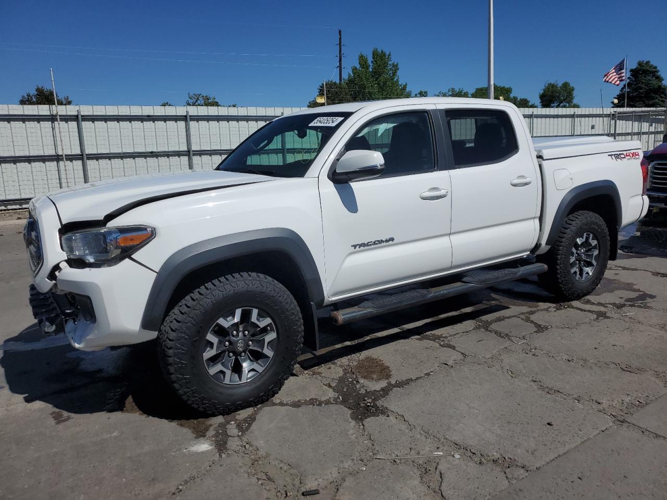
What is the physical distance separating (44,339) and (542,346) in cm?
430

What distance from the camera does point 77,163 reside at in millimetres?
14039

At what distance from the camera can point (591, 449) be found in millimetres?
2945

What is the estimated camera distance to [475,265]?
458cm

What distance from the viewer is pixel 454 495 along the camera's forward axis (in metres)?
2.62

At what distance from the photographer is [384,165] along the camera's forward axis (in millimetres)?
3617

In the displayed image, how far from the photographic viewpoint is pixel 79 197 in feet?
10.7

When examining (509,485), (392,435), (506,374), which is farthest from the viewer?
(506,374)

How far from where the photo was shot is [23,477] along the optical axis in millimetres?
2840

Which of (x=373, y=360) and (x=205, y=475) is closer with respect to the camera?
(x=205, y=475)

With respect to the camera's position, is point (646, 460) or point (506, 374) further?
point (506, 374)

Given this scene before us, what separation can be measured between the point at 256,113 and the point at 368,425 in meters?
13.8

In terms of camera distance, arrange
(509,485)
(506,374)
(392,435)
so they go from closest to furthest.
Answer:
1. (509,485)
2. (392,435)
3. (506,374)

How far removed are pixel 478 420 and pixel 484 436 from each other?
0.19 meters

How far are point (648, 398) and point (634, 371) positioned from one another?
0.44m

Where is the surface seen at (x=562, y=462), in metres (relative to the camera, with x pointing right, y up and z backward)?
(1.18, -1.09, -2.84)

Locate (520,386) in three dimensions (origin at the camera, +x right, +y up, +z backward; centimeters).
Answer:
(125, -92, -371)

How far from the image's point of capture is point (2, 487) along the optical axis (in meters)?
2.76

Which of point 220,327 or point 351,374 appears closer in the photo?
point 220,327

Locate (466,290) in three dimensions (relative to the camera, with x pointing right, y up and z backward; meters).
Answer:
(1.07, -0.33, -4.45)

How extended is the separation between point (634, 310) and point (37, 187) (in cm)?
1349

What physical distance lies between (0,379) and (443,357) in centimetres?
333

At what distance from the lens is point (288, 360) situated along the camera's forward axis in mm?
3529
